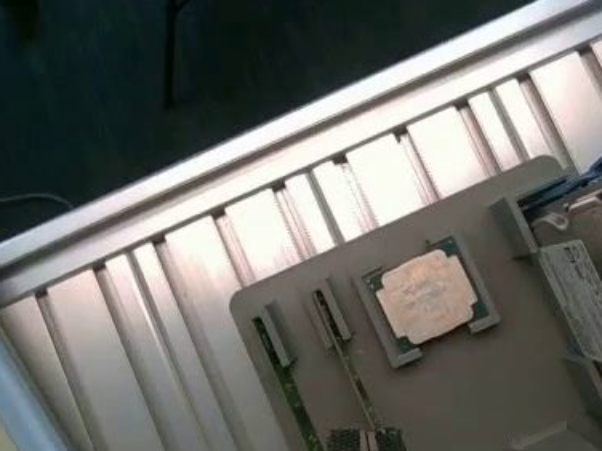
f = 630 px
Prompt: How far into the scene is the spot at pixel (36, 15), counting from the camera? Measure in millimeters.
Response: 1327

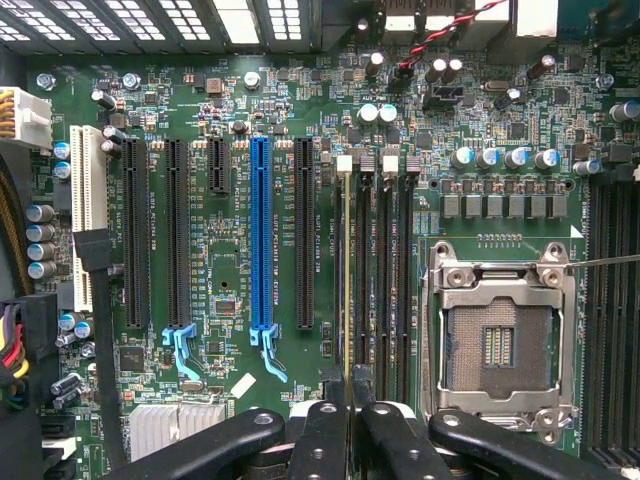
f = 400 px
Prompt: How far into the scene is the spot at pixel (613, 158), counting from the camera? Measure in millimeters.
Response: 185

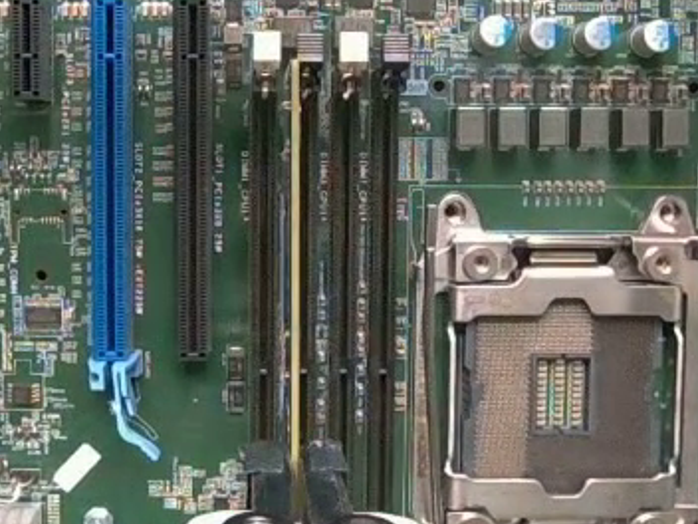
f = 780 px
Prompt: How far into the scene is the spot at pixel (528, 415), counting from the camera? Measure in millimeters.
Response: 214

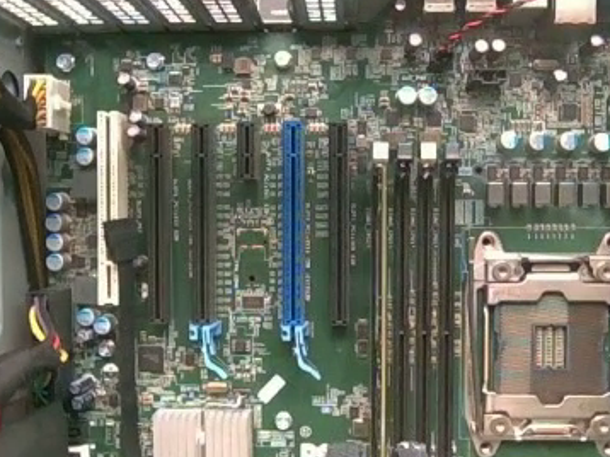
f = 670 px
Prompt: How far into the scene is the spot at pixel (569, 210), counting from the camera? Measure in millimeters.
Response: 298

